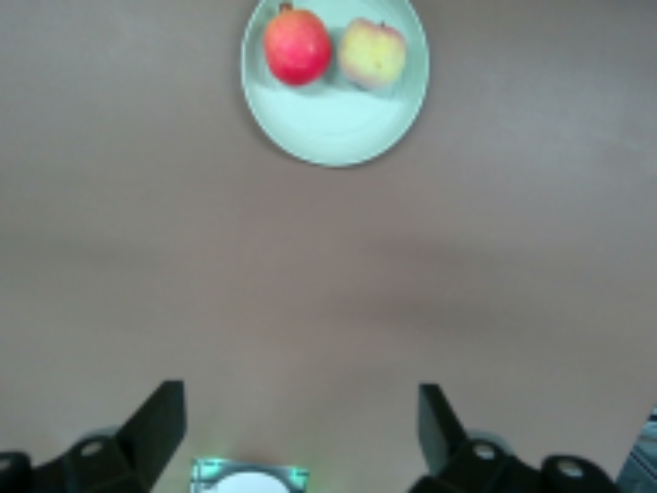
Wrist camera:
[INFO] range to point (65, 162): 510 mm.
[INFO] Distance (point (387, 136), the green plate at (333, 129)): 70 mm.
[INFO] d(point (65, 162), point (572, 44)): 669 mm.
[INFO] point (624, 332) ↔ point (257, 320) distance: 583 mm.
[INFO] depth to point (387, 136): 509 mm.
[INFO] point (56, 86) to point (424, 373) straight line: 646 mm.
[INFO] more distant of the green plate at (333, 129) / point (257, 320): Point (257, 320).
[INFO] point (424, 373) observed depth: 633 mm.
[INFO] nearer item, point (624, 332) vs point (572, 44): Point (572, 44).
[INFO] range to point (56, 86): 484 mm.
